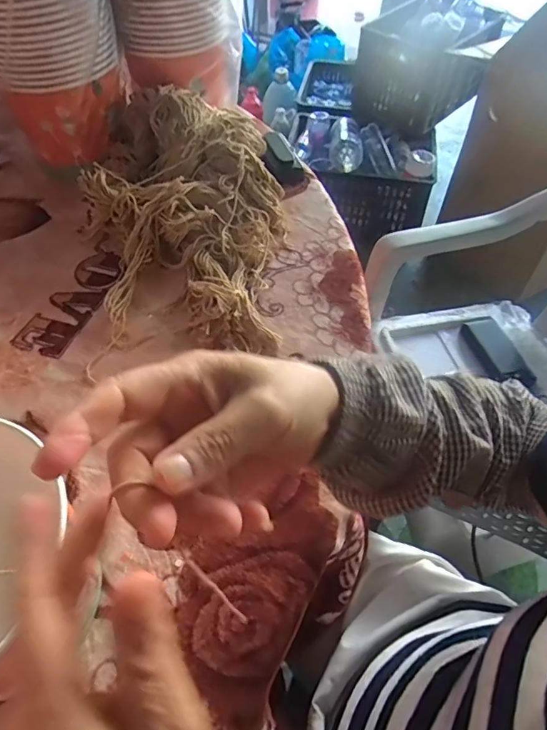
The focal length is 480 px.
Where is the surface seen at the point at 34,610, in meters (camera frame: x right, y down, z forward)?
(-0.083, 0.085, 0.168)

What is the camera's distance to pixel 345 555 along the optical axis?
486 mm

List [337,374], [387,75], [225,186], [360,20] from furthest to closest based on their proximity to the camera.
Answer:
[360,20] > [387,75] > [225,186] > [337,374]

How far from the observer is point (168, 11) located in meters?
0.571

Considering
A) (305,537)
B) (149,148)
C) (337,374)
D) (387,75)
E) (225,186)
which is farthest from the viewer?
(387,75)

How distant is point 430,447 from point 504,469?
8.2cm

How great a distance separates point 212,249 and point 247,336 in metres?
0.130

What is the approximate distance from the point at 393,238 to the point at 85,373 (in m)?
0.584

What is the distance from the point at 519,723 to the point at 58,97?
2.325 ft

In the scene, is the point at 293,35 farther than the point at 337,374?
Yes

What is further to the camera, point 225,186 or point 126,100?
point 126,100

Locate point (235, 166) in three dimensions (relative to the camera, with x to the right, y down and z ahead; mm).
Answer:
(-47, -241, 580)

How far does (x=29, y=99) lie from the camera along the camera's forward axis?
569mm

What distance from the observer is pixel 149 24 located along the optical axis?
22.94 inches

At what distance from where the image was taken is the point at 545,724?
0.793 ft

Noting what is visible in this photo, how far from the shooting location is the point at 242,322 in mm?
501

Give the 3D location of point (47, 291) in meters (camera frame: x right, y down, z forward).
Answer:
(-0.259, -0.084, 0.551)

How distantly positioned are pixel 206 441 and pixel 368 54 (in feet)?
5.803

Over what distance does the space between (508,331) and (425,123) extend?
1.269m

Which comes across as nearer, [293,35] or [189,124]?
[189,124]

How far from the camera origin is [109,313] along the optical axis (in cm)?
51.5

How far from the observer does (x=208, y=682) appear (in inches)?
13.14

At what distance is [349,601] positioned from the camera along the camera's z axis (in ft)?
1.687
